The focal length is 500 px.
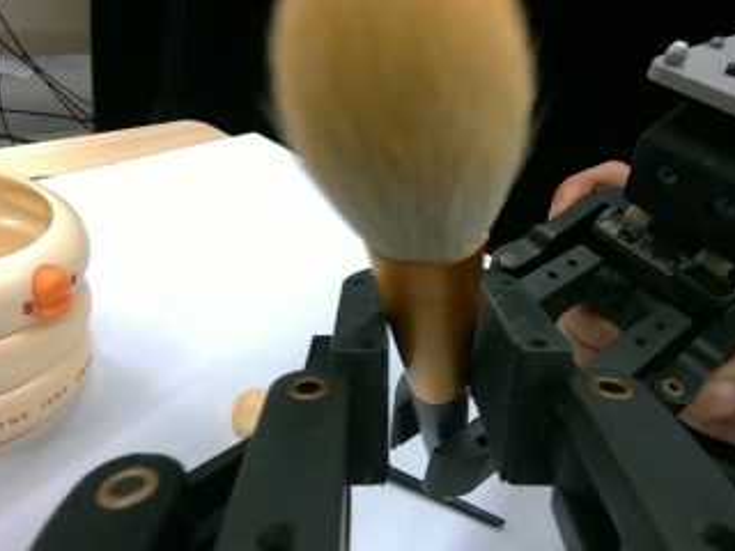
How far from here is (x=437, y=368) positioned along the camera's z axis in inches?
3.60

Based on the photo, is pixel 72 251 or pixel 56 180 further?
pixel 56 180

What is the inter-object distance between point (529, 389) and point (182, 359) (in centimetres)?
27.6

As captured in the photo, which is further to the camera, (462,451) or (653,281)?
(653,281)

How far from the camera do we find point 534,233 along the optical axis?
0.169 m

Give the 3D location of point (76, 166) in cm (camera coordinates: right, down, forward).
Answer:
(-27.8, -10.5, 48.7)

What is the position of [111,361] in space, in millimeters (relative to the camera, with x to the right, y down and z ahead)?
(-147, 50, 292)

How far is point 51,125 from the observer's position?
73.10 inches

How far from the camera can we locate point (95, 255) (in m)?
0.362

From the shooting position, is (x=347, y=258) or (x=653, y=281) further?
(x=347, y=258)

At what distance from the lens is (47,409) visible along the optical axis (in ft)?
0.781

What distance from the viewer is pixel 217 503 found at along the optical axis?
0.210 feet

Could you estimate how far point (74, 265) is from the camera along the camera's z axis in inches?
8.58

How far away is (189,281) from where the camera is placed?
1.209 feet

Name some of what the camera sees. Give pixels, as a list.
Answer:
- makeup brush [407, 150]

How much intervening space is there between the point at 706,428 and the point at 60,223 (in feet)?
0.848

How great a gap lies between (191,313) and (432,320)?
11.38 inches

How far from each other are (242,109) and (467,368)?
1355 mm
